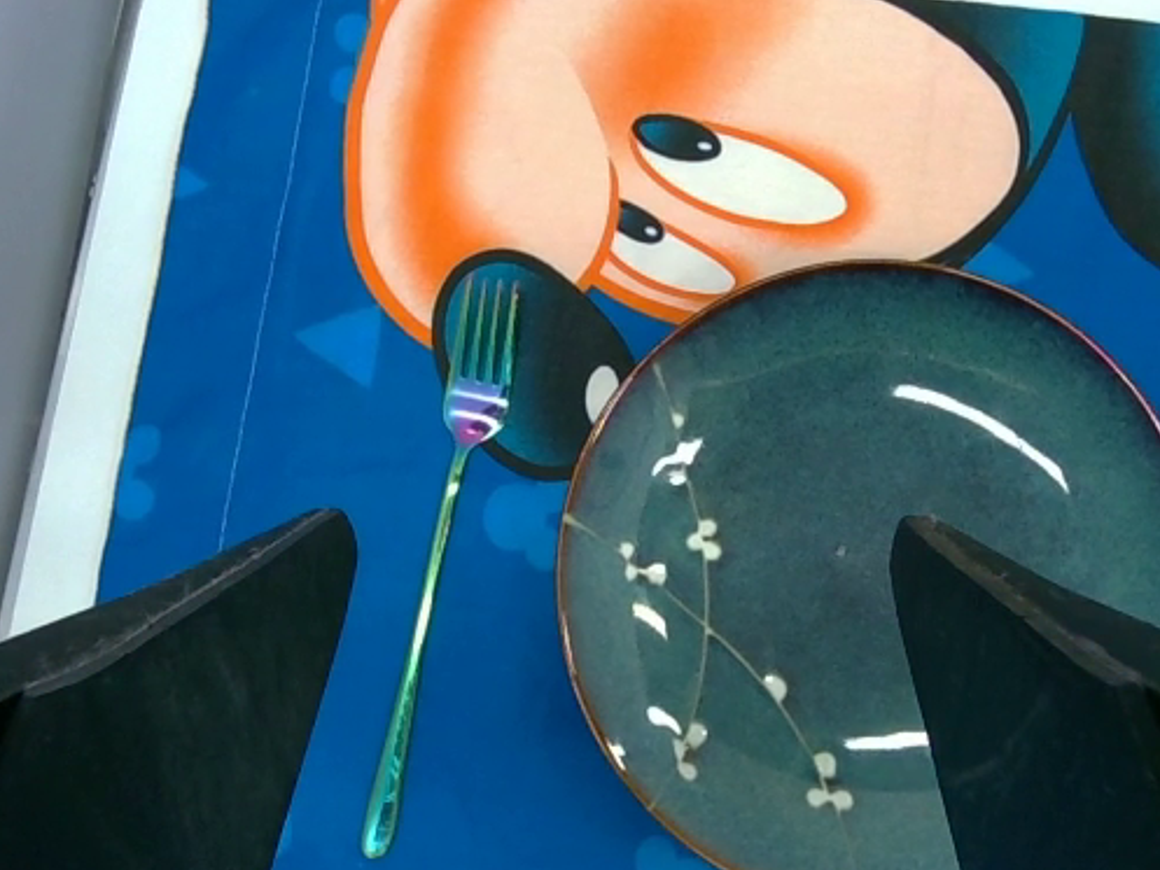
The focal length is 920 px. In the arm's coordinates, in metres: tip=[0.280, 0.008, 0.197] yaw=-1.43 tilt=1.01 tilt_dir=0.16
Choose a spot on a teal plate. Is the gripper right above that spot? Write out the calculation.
Teal plate: at (839, 400)
Where the gripper would land: (652, 535)
Error right in the image ≈ 0.065 m
Error up in the image ≈ 0.047 m
Image right, in the arm's axes = (cos(yaw), sin(yaw)) = (cos(-1.43), sin(-1.43)) = (0.140, -0.990)
Image up, in the arm's axes = (-sin(yaw), cos(yaw)) = (0.990, 0.140)
Move = error right · image right + error up · image up = 0.065 · (0.140, -0.990) + 0.047 · (0.990, 0.140) = (0.056, -0.058) m
New position = tip + move = (0.280, 0.008) + (0.056, -0.058) = (0.336, -0.050) m
Length of the move = √(0.056² + (-0.058)²) = 0.081 m
Lined up (within 0.02 m)? 0.081 ≥ 0.02, so no
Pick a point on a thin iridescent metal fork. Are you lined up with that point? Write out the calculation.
Thin iridescent metal fork: at (481, 362)
Where the gripper would land: (652, 535)
Error right in the image ≈ -0.063 m
Error up in the image ≈ 0.062 m
Image right, in the arm's axes = (cos(yaw), sin(yaw)) = (cos(-1.43), sin(-1.43)) = (0.140, -0.990)
Image up, in the arm's axes = (-sin(yaw), cos(yaw)) = (0.990, 0.140)
Move = error right · image right + error up · image up = -0.063 · (0.140, -0.990) + 0.062 · (0.990, 0.140) = (0.053, 0.071) m
New position = tip + move = (0.280, 0.008) + (0.053, 0.071) = (0.333, 0.079) m
Length of the move = √(0.053² + 0.071²) = 0.089 m
Lined up (within 0.02 m)? 0.089 ≥ 0.02, so no
